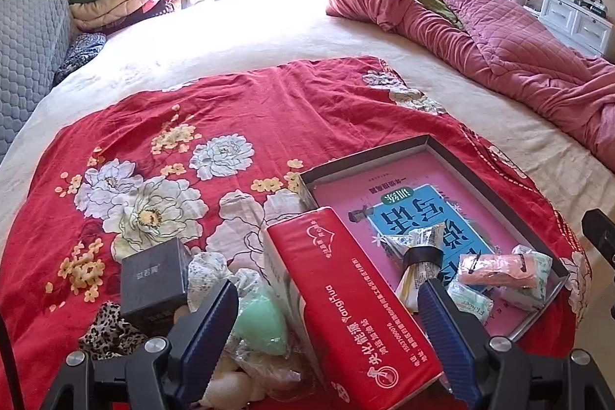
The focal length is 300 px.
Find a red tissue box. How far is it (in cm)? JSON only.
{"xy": [358, 317], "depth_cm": 20.7}
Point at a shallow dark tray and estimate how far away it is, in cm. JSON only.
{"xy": [373, 154], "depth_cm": 42.4}
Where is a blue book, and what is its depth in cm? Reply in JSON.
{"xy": [411, 214], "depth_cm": 37.9}
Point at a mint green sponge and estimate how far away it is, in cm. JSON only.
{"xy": [262, 326], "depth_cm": 22.1}
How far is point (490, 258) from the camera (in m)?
0.30
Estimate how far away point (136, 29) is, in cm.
111.1
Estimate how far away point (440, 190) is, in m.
0.41
